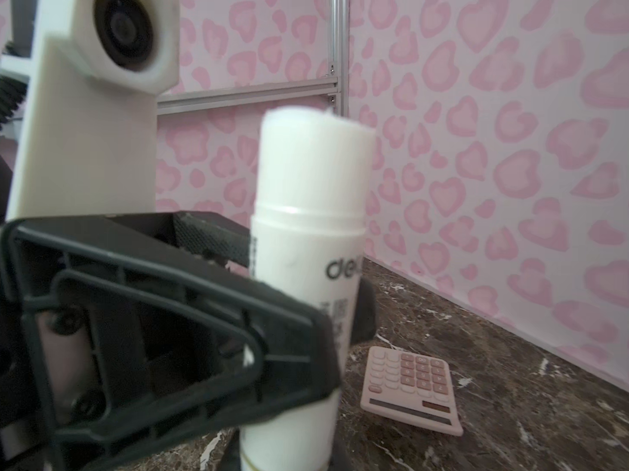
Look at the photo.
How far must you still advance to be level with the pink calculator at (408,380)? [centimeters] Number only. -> 24.0
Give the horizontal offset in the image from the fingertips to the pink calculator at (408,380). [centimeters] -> right 19.0
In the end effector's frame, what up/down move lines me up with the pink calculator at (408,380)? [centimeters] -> down 25.2
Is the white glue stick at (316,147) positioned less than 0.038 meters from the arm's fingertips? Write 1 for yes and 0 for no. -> 0
